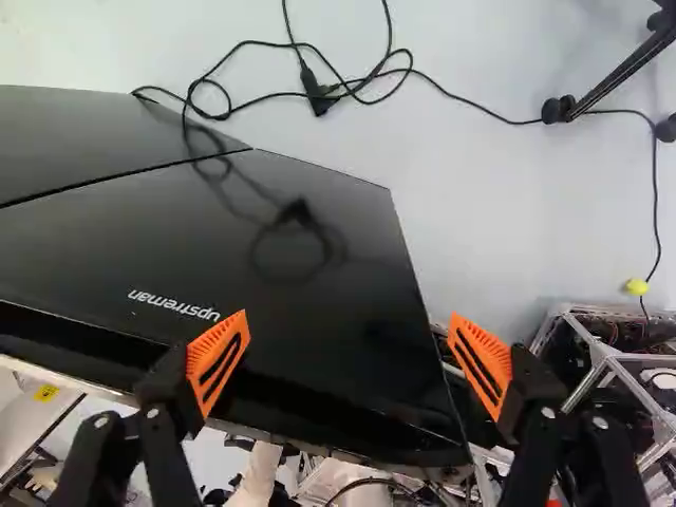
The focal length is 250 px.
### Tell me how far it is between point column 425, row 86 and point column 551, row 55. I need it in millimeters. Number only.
351

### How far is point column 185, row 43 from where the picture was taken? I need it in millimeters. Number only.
720

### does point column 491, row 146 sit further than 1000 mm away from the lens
No

